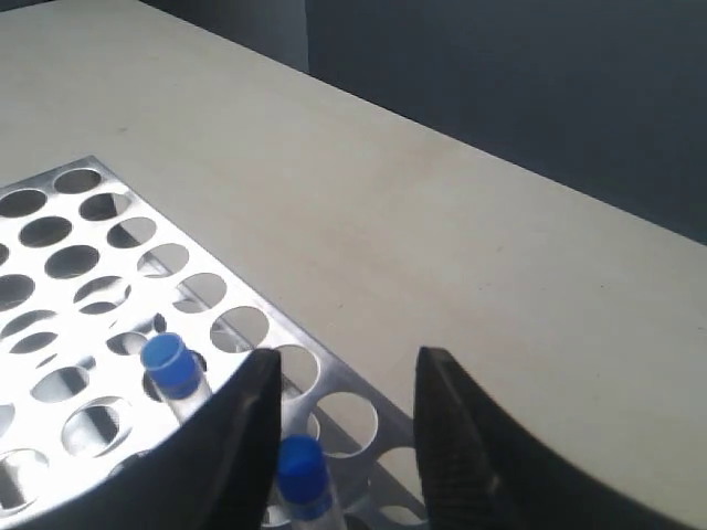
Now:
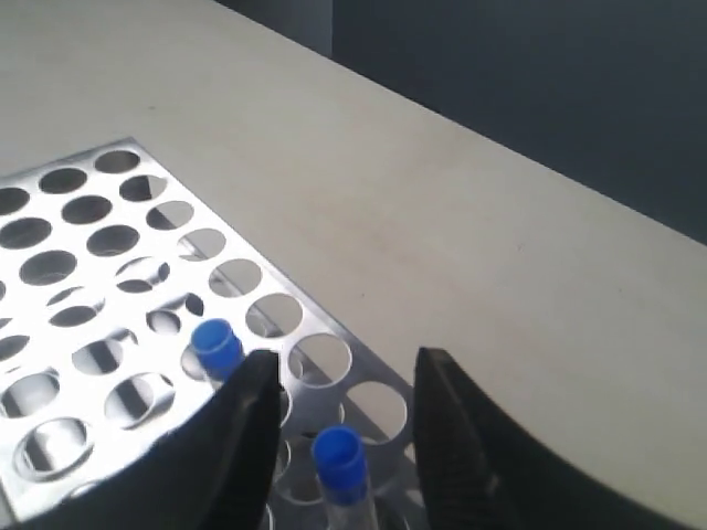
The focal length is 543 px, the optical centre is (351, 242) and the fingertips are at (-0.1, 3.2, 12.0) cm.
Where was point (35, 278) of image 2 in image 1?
out of view
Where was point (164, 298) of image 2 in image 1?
[129, 319]
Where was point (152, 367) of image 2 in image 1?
[110, 390]
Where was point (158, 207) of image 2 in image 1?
[119, 224]
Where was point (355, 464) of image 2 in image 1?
[319, 476]
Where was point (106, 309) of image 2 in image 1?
[64, 332]
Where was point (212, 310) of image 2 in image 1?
[174, 327]
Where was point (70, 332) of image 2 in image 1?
[25, 359]
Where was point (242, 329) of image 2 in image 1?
[206, 344]
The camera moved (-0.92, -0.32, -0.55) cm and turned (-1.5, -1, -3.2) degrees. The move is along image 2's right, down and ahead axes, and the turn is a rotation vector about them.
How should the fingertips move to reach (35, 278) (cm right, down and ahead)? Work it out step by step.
Same point in image 1: out of view, so can't triangulate
Depth by eye ≈ 21.8 cm
Right of the camera ≈ -12.5 cm
Down from the camera ≈ 1.4 cm
From the fingertips = (right, down, depth) − fingertips = (-12.5, 1.4, 21.8) − (-0.1, 3.2, 12.0) = (-12.4, -1.8, 9.8) cm
Between the fingers? no
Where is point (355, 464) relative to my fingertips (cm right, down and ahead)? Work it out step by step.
Same point in image 1: (319, 476)
Lens distortion: small
With the camera's turn undone = (319, 476) rotated by (1.5, 1, 3.2) degrees = (316, 457)
Disparity in x = 316 − 355 = -39 px
Pixels from centre = 316 − 351 = -35 px
Depth = (focal length × move right − pixels from centre × move ahead) ÷ disparity = (543 × (-0.92) − (-35) × (-0.55)) ÷ (-39) = (-499.56 − 19.25) ÷ (-39) = -518.81 ÷ (-39) = 13.3 cm
Right of the camera = (x − centre x) × depth ÷ focal length = (355 − 351) × 13.3 ÷ 543 = 0.1 cm
Down from the camera = (y − centre y) × depth ÷ focal length = (464 − 242) × 13.3 ÷ 543 = 5.4 cm
From the fingertips = (right, down, depth) − fingertips = (0.1, 5.4, 13.3) − (-0.1, 3.2, 12.0) = (0.2, 2.2, 1.3) cm
Between the fingers? no
